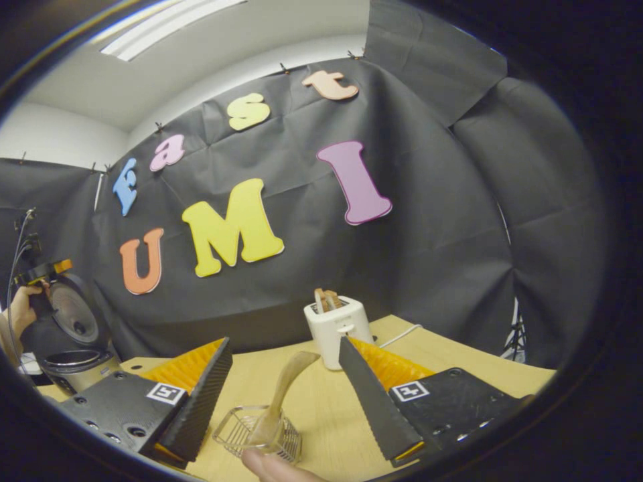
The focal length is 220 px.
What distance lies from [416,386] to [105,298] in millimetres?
1312

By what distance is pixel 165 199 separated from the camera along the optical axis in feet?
2.518

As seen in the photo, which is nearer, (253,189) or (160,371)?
(160,371)

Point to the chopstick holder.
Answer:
(256, 432)

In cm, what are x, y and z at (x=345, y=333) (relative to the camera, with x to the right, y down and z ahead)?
(5.4, 20.4, 40.3)

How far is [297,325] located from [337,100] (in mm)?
970

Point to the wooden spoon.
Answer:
(278, 393)

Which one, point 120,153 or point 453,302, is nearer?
point 453,302

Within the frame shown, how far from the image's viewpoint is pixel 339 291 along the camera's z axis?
671 mm

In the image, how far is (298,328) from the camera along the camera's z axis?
65.6 centimetres

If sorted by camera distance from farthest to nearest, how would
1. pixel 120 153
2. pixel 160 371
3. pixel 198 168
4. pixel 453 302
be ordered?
pixel 120 153 → pixel 198 168 → pixel 453 302 → pixel 160 371

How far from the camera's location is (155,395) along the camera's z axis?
0.044 m

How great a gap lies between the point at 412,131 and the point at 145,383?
94.3 cm

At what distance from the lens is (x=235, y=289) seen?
0.669 metres

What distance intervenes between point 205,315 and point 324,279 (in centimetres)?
44.2

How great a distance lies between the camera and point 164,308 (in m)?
0.662

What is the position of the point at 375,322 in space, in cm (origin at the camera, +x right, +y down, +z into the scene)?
(19.1, 29.9, 67.8)

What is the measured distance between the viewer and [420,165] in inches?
26.77

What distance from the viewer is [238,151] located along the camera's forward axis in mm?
757
